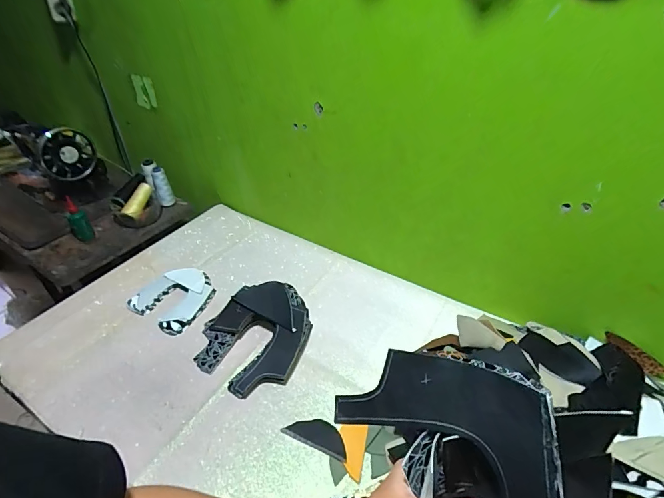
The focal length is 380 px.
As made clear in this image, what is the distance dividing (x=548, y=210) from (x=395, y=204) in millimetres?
297

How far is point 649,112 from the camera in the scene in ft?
1.479

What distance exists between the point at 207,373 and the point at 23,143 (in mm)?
859

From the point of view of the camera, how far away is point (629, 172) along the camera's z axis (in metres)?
0.494

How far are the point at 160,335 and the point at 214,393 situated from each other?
0.182m

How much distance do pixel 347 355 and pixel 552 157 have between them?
46.2cm

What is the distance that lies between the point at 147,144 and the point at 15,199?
1.252 ft

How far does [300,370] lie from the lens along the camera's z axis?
66.8 cm

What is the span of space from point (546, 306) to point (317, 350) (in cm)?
41.4

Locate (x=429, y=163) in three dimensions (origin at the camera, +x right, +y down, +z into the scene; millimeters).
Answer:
(182, -159, 700)

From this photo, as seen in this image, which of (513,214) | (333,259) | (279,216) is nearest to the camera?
(513,214)

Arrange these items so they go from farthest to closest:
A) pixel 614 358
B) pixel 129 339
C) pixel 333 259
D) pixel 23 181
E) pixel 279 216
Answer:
pixel 23 181
pixel 279 216
pixel 333 259
pixel 129 339
pixel 614 358

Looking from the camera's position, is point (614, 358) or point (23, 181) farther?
point (23, 181)

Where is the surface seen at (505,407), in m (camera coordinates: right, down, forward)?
(0.124, 0.114, 0.269)

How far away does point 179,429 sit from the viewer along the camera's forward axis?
0.584 meters

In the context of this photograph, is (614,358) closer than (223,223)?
Yes

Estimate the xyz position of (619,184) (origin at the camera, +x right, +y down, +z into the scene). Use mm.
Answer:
(387, -88, 506)

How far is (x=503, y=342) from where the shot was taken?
511 millimetres

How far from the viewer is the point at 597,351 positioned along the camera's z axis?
1.592 ft

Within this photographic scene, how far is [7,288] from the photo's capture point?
6.033ft

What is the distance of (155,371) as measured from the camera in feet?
2.198

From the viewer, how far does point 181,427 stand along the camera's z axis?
588mm

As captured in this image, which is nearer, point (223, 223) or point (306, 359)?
point (306, 359)
